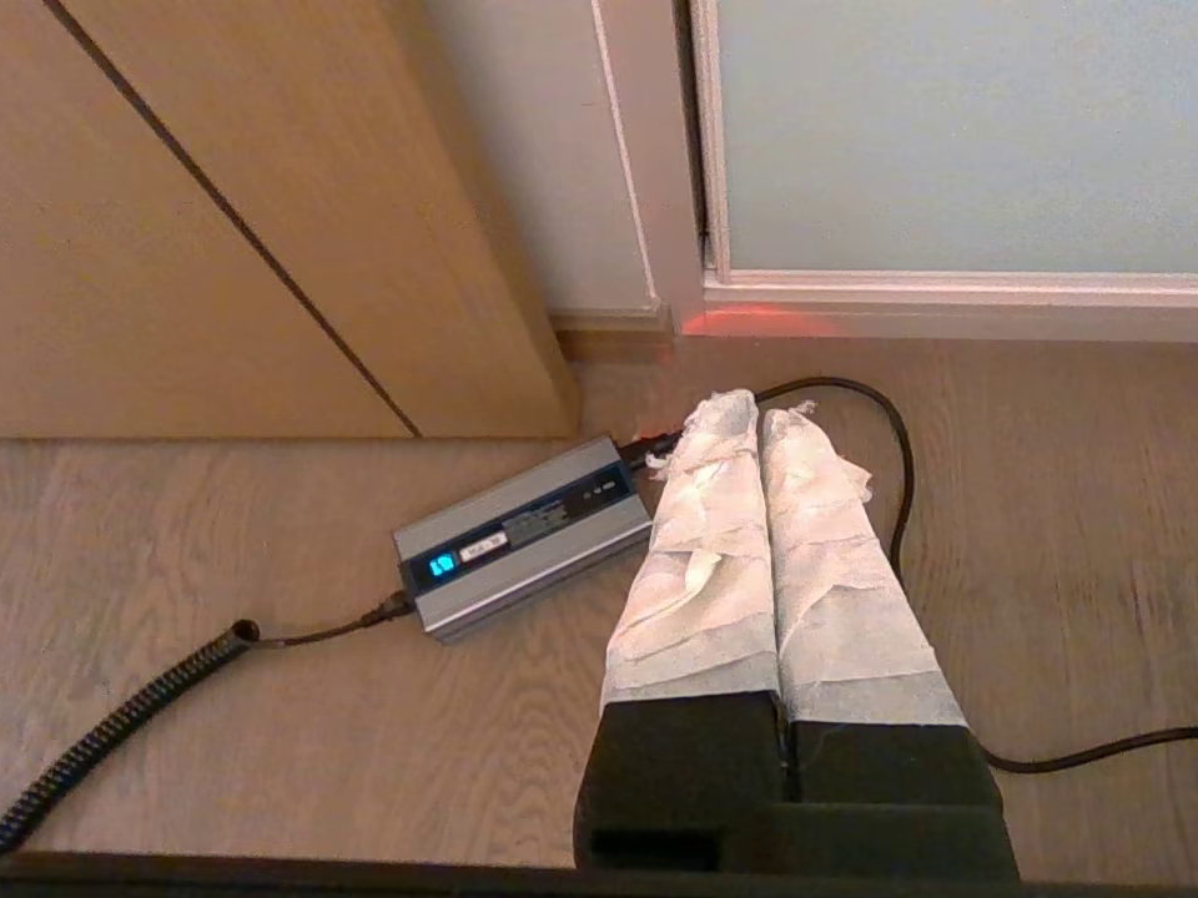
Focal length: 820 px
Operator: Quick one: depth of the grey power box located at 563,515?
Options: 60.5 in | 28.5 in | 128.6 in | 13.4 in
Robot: 28.5 in
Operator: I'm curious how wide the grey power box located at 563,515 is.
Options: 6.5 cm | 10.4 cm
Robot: 10.4 cm
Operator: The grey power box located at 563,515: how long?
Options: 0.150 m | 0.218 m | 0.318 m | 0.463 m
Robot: 0.218 m
